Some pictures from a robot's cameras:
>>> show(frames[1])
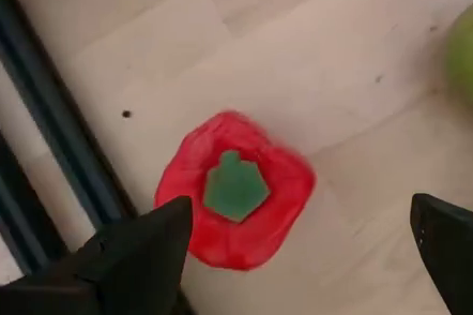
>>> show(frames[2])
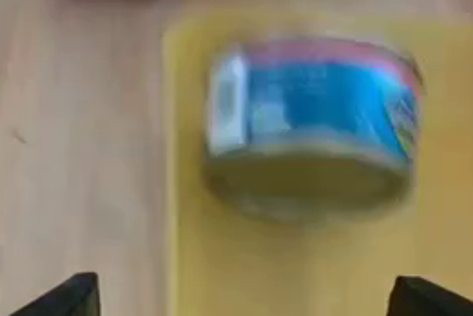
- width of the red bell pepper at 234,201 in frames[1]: 6 centimeters
